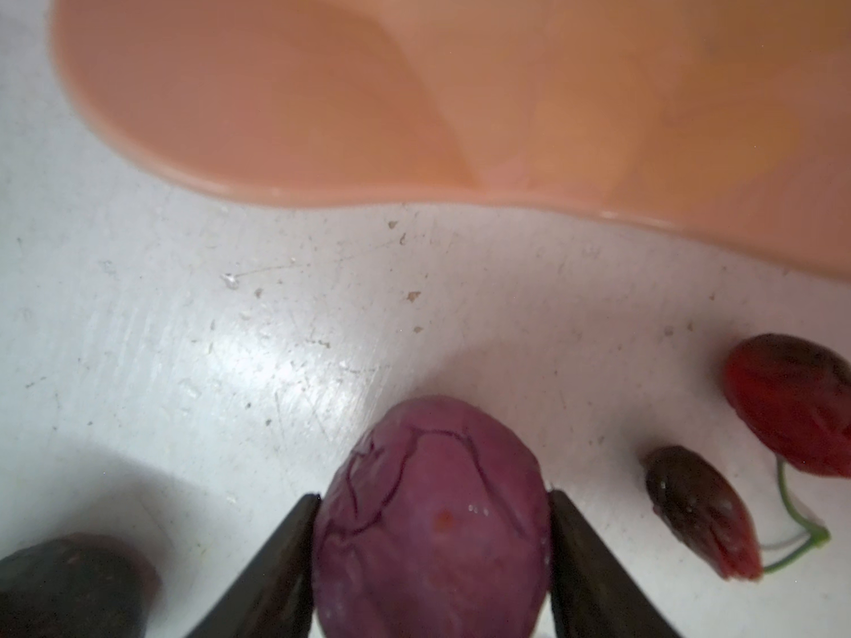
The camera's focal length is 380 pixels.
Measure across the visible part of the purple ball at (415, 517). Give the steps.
Physical span ~ 4.8 cm
Opposite edges: (317, 517), (549, 517)
Span in pixels = 549 - 317 = 232 px
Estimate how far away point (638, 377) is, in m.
0.114
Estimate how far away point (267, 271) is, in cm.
11.4
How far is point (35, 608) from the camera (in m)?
0.098
